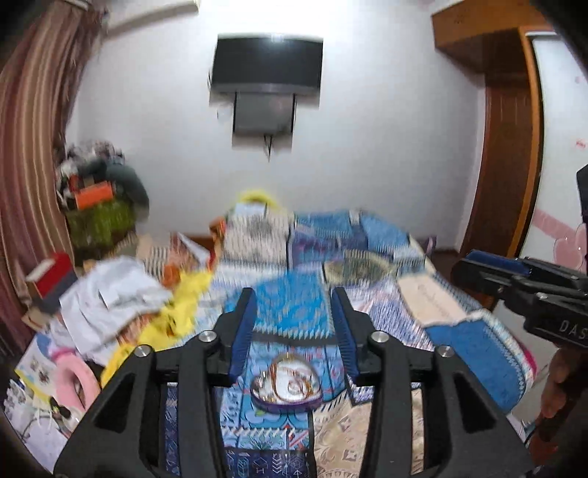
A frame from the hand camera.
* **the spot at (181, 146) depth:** 1382 millimetres
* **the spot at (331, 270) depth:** 645 millimetres
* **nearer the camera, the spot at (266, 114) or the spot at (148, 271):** the spot at (148, 271)
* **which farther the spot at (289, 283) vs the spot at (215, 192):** the spot at (215, 192)
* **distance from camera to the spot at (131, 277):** 725 millimetres
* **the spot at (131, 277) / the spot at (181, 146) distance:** 1052 millimetres
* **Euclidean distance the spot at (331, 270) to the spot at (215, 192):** 1213 millimetres
